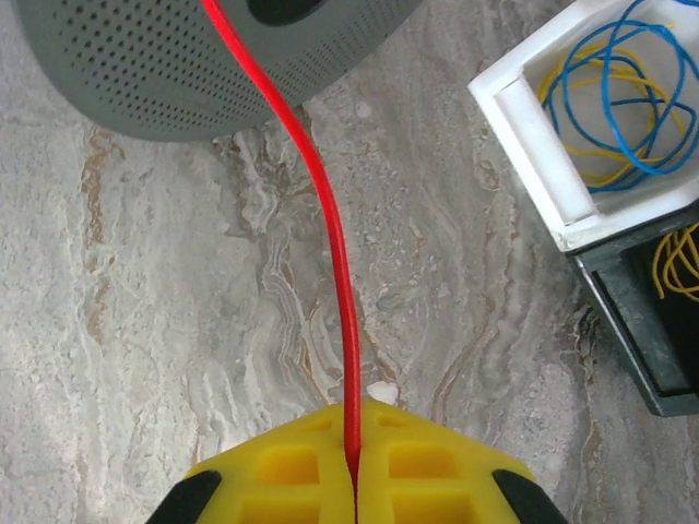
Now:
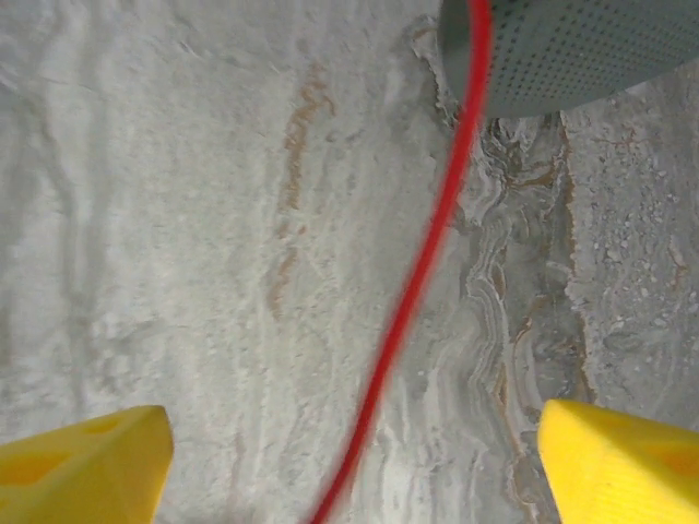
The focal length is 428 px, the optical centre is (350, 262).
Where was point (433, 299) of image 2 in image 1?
[237, 298]
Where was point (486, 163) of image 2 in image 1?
[261, 182]
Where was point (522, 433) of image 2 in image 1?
[329, 390]
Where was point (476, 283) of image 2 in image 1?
[270, 278]
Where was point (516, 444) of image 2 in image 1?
[325, 400]
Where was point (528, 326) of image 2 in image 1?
[317, 305]
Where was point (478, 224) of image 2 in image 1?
[264, 231]
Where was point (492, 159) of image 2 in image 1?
[265, 179]
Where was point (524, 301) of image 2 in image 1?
[311, 286]
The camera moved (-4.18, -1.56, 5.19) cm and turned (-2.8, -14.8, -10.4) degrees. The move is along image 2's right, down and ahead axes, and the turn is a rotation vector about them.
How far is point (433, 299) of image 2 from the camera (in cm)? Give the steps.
Match in image 1: (237, 298)
Lens distortion: small
With the camera's turn undone = (237, 298) rotated by (2.8, 14.8, 10.4) degrees = (347, 266)
Disparity in x = 347 - 433 = -86 px
Pixels from centre = 347 - 350 = -3 px
Depth = (focal length · move right - pixels from centre · move ahead) / disparity = (428 · (-4.18) - (-3) · 5.19) / (-86) = (-1789.04 - (-15.57)) / (-86) = -1773.47 / (-86) = 20.6 cm
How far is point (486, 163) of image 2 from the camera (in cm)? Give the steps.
Match in image 1: (261, 182)
Lens distortion: small
With the camera's turn undone = (261, 182) rotated by (2.8, 14.8, 10.4) degrees = (390, 157)
Disparity in x = 390 - 486 = -96 px
Pixels from centre = 390 - 350 = 40 px
Depth = (focal length · move right - pixels from centre · move ahead) / disparity = (428 · (-4.18) - 40 · 5.19) / (-96) = (-1789.04 - 207.6) / (-96) = -1996.64 / (-96) = 20.8 cm
